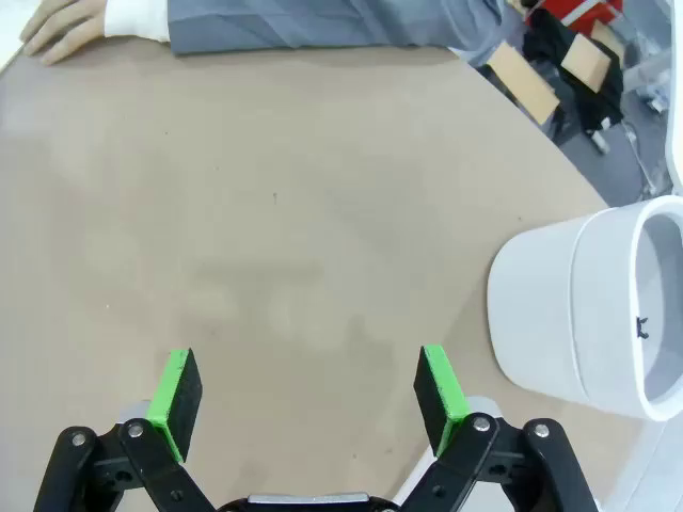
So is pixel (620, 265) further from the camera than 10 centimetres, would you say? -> Yes.
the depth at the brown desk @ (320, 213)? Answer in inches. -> 10.1 inches.
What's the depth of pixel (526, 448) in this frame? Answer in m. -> 0.086 metres.
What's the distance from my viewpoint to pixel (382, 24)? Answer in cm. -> 25.6 centimetres.
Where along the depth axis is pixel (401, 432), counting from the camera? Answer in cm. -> 25.5 centimetres.
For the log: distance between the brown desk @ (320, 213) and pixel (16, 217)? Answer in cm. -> 22.3 centimetres.
